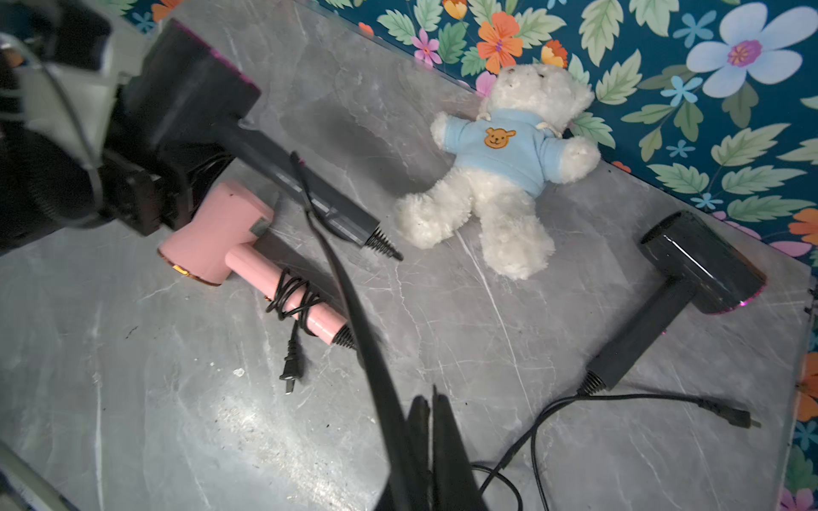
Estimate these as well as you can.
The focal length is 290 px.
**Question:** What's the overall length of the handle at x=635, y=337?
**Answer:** 162 millimeters

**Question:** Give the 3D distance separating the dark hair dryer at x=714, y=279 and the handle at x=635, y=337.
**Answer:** 108 millimeters

